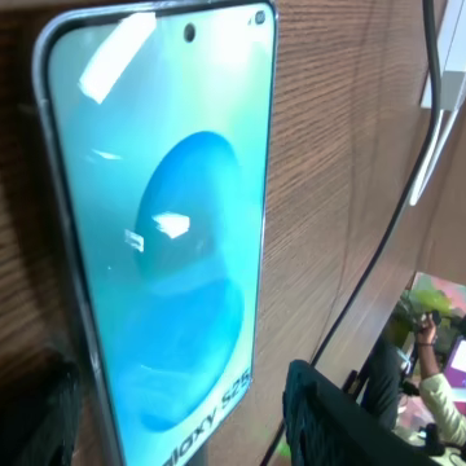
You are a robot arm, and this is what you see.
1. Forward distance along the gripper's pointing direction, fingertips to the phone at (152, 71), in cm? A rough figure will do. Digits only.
1
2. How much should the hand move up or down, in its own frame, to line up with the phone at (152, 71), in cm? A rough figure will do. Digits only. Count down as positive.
-7
